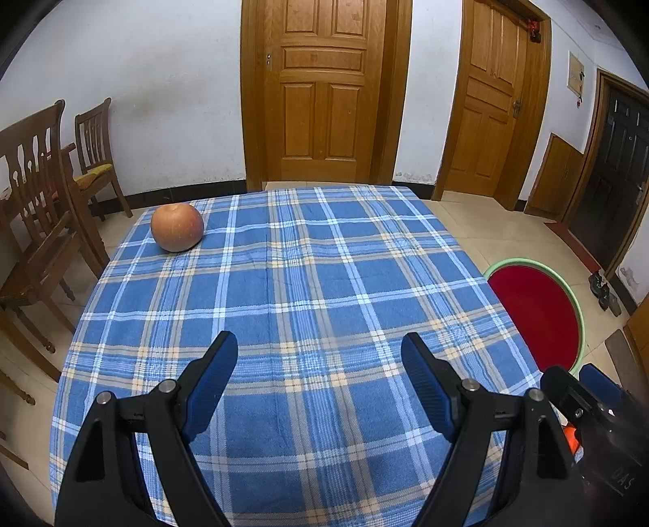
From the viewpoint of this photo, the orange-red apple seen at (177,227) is 28.2 cm away.
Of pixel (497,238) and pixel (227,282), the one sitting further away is pixel (497,238).
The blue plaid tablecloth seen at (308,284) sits 27.7 cm from the camera.
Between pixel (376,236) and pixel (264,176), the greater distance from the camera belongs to pixel (264,176).
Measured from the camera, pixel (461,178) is 182.1 cm away.
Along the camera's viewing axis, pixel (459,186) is 187.6 cm out.
